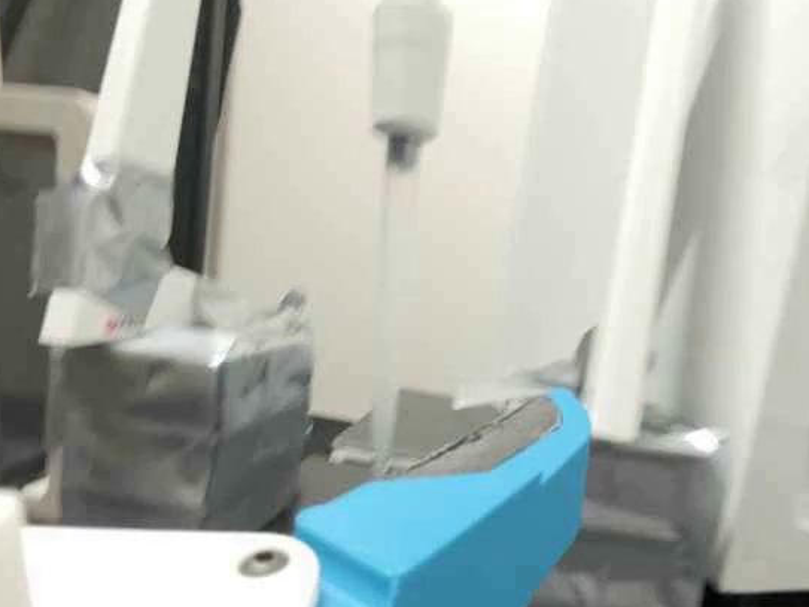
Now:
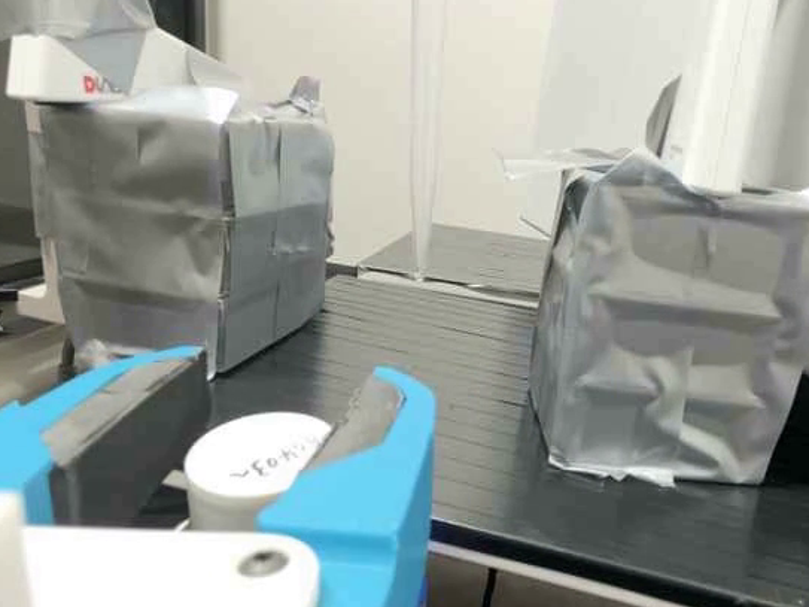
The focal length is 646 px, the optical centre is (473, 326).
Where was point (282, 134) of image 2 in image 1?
[269, 358]
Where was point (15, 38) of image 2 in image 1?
[55, 289]
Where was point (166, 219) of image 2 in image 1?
[163, 439]
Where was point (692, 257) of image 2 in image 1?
[603, 486]
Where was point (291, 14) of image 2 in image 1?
[287, 191]
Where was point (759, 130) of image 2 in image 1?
[666, 362]
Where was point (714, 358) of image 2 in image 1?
[627, 574]
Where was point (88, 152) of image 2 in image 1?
[103, 381]
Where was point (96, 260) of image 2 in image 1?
[97, 471]
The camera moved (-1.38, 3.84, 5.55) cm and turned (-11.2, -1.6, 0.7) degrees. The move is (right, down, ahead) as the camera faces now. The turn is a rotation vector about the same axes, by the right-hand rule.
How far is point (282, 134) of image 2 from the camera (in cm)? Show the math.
Match in image 1: (269, 358)
Lens distortion: small
With the camera's turn undone = (269, 358) rotated by (11.2, 1.6, -0.7) degrees = (287, 234)
Shift in y = 234 − 134 = 100 px
Pixels from centre = 234 − 326 = -92 px
Depth = (focal length × move down − pixels from centre × move ahead) / shift = (646 × 3.84 − (-92) × 5.55) / 100 = (2480.64 − (-510.6)) / 100 = 2991.24 / 100 = 29.9 cm
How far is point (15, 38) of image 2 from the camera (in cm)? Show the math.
Match in image 1: (55, 289)
Lens distortion: small
With the camera's turn undone = (55, 289) rotated by (11.2, 1.6, -0.7) degrees = (67, 166)
Shift in y = 166 − 38 = 128 px
Pixels from centre = 166 − 326 = -160 px
Depth = (focal length × move down − pixels from centre × move ahead) / shift = (646 × 3.84 − (-160) × 5.55) / 128 = (2480.64 − (-888)) / 128 = 3368.64 / 128 = 26.3 cm
